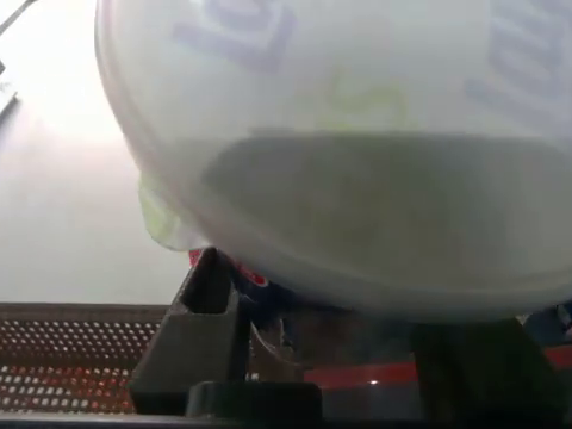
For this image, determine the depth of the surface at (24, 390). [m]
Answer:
0.399m from the camera.
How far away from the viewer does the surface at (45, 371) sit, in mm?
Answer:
About 409mm from the camera.
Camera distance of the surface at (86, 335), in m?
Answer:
Maybe 0.377m.
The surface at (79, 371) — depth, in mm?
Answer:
It's about 406mm away.
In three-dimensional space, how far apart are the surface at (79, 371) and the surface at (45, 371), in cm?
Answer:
My estimate is 3.6cm.
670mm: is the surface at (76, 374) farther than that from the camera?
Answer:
No
